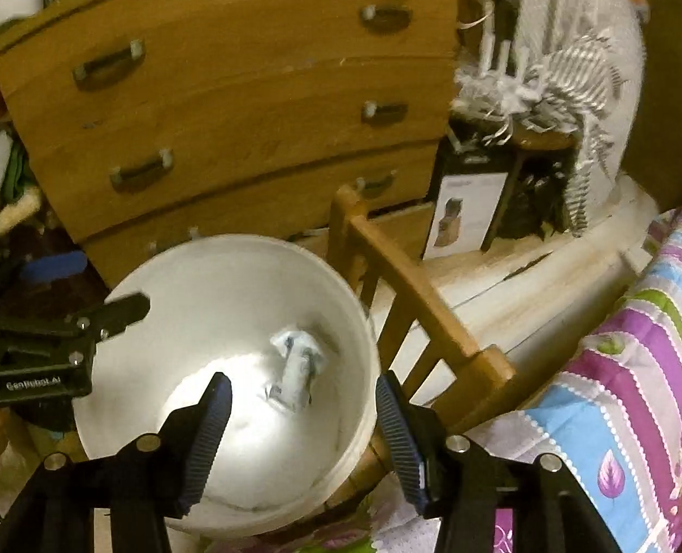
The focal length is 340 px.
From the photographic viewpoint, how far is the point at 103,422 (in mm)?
203

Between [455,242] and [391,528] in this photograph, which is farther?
[455,242]

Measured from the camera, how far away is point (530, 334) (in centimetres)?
84.3

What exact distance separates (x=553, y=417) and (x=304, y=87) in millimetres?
538

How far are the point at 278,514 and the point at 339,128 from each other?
565 millimetres

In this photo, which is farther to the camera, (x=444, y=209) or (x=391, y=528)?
(x=444, y=209)

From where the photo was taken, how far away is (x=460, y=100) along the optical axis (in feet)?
2.213

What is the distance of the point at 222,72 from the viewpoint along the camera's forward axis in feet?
1.291

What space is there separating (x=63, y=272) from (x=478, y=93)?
967mm

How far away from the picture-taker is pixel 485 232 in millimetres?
968

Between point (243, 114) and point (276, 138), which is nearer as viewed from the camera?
point (243, 114)

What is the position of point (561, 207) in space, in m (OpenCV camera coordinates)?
(0.816, -0.258, 1.014)

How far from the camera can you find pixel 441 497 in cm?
6.4

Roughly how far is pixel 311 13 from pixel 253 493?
24.86 inches

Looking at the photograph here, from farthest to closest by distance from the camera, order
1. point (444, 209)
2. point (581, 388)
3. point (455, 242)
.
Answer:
1. point (455, 242)
2. point (444, 209)
3. point (581, 388)

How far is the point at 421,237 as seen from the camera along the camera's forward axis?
0.891 meters

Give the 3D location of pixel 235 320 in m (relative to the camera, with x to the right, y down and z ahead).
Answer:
(-0.115, 0.048, 0.352)

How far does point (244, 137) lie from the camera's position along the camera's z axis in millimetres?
483

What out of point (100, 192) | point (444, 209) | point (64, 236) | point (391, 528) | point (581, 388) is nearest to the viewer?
point (391, 528)

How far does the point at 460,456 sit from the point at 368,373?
14.3 cm

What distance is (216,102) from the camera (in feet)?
1.379

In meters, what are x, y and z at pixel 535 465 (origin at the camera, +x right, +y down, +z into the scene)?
(0.055, 0.050, 0.069)

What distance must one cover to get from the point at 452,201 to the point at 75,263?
2.727 ft
